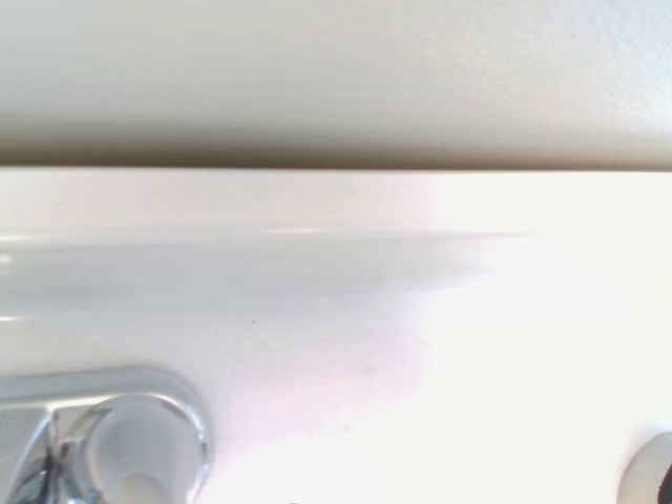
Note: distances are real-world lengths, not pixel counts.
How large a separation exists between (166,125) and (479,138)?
0.093 m

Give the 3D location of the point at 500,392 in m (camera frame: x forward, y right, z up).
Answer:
(0.198, 0.049, -0.043)

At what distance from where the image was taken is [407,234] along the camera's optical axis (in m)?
0.182

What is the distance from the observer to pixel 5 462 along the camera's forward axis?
140 millimetres

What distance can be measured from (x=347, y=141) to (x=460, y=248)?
4.7 cm

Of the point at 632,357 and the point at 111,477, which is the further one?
the point at 632,357

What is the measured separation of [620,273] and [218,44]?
0.148 meters

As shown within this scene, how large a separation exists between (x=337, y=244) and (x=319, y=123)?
0.034 metres

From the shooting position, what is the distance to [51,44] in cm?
14.1

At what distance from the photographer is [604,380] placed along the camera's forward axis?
0.214m

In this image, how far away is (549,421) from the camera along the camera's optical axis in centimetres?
20.6

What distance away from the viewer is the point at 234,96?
0.161 metres

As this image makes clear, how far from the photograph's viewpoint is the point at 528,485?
0.204m

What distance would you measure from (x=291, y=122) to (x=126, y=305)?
64 mm

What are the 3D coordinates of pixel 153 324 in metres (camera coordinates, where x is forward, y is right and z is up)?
(0.158, -0.048, -0.017)

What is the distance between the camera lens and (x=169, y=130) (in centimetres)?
16.3

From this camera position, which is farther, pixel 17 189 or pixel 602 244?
pixel 602 244

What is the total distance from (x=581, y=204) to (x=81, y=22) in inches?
5.85

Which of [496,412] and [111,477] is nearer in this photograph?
[111,477]

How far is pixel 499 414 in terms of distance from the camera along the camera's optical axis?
0.652 feet

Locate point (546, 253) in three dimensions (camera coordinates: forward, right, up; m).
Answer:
(0.201, 0.064, 0.001)
